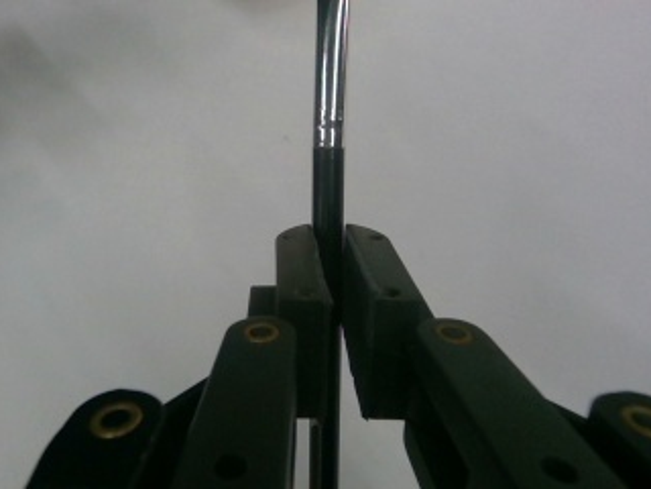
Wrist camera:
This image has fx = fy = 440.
**What is the Euclidean distance between pixel [320, 371] and pixel [570, 157]?
(1) 590 mm
(2) 1029 mm
(3) 338 mm
(4) 194 mm**
4

**what is distance of pixel [570, 157] to the camera
(1) 137 mm
(2) 219 mm**
2

**Can you tell how far pixel [320, 371] is from the camera?
(1) 50 mm
(2) 77 mm
(3) 32 mm**
2

**Report the depth value at pixel [403, 72].
(1) 127 mm
(2) 250 mm
(3) 178 mm
(4) 350 mm**
2

**Pixel [416, 127] from pixel [403, 72], distance?
(1) 56 mm
(2) 37 mm**
2

**Need the closer of pixel [261, 31] and pixel [416, 127] to the camera.
(1) pixel [416, 127]
(2) pixel [261, 31]**
1

**What's the spatial distance between pixel [291, 208] and pixel [261, 31]?
(1) 87 mm
(2) 128 mm
(3) 280 mm
(4) 189 mm**
2

**Give me the depth of pixel [383, 445].
(1) 102 mm
(2) 181 mm**
2

